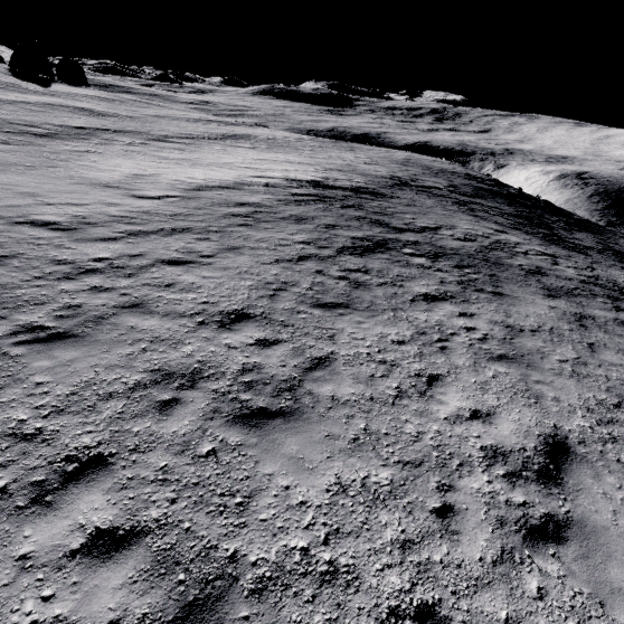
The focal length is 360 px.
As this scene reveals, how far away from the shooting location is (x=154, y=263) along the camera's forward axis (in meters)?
9.40

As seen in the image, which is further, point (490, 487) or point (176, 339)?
point (176, 339)

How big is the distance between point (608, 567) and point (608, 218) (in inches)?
3763

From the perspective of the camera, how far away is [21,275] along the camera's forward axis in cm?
786

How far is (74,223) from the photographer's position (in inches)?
430

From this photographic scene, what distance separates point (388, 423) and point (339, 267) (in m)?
6.19

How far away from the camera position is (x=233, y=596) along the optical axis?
341 centimetres

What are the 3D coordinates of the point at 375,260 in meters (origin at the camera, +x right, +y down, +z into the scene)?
(2.11, -1.75, 12.29)

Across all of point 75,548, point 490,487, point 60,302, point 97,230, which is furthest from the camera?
point 97,230

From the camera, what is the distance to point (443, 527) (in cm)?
442

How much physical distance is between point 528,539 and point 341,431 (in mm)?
2607

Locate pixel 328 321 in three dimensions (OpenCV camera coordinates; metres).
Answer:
(0.35, 0.22, 8.28)

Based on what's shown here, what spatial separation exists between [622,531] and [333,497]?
385 cm

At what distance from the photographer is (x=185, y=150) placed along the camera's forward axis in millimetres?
25803

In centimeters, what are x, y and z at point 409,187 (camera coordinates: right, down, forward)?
(702, -902, 2655)

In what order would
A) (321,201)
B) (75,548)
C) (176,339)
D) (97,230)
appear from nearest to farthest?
(75,548) < (176,339) < (97,230) < (321,201)

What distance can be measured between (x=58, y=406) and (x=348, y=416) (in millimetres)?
4331

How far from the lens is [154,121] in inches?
1572

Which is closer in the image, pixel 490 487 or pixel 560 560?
pixel 560 560

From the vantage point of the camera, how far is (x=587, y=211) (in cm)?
7991

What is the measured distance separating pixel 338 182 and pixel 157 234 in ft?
48.0

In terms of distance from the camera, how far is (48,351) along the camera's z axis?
19.4ft
